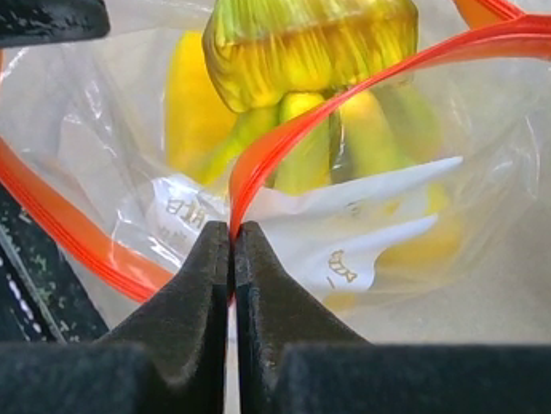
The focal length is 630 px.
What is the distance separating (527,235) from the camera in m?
0.294

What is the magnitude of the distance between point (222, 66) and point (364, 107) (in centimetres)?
3.9

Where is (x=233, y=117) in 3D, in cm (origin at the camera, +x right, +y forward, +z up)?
(-1.2, 17.7, 2.6)

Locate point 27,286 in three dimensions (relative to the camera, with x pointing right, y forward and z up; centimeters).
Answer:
(-15.2, 37.8, -4.9)

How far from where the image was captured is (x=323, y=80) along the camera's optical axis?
0.527 feet

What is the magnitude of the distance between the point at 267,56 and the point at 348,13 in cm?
2.3

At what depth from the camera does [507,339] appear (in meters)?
0.291

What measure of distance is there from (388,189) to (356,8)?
0.047 metres

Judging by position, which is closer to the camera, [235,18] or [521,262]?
[235,18]

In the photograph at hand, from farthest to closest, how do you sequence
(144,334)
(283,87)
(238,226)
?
1. (283,87)
2. (238,226)
3. (144,334)

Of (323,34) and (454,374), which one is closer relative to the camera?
(454,374)

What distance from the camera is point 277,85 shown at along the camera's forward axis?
0.161 metres

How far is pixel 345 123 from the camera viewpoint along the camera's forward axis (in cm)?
16.4

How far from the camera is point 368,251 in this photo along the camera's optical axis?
0.172 meters

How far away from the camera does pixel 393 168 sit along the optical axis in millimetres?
172

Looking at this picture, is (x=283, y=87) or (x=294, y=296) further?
(x=283, y=87)

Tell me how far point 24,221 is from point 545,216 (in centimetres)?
29.5

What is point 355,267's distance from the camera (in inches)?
6.79

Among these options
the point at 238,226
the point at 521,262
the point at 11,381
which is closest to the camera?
the point at 11,381

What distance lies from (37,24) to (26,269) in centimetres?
26.9

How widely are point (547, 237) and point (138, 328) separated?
251 millimetres

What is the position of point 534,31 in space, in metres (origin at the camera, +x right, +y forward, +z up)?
(0.056, 0.137, 0.038)

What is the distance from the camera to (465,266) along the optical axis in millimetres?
287
